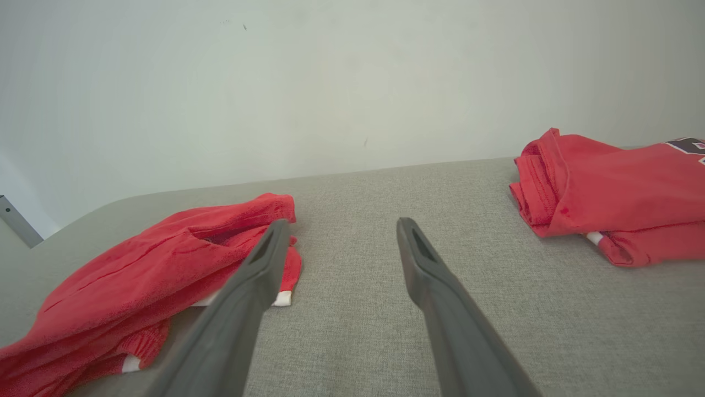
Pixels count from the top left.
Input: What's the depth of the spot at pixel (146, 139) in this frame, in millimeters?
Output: Approximately 647 millimeters.
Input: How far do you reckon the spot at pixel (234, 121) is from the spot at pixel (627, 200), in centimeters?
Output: approx 63.6 centimeters
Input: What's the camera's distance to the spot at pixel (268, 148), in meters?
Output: I'd say 0.602 meters.
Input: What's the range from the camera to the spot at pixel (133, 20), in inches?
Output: The camera is 20.1 inches from the spot at pixel (133, 20).
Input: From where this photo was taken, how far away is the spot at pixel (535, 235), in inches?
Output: 8.8 inches from the camera.
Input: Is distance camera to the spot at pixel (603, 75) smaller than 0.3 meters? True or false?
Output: False
